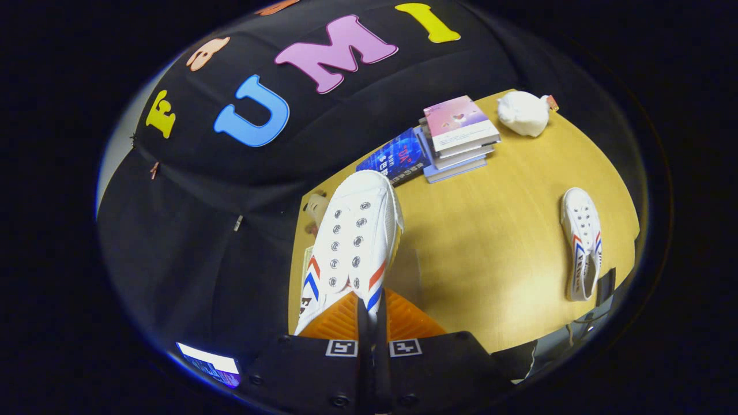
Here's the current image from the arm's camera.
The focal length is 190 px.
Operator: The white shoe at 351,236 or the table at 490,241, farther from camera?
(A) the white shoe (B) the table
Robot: (B)
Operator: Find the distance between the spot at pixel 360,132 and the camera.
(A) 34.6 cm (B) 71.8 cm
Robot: (B)
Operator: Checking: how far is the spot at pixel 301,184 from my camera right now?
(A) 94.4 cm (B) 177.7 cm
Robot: (A)
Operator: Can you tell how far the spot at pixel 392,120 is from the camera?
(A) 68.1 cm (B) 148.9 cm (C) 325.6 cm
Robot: (A)
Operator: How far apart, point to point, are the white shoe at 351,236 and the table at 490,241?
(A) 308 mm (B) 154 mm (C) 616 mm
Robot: (A)
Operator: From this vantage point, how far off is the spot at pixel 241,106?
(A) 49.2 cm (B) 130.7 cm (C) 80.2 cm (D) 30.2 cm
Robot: (A)
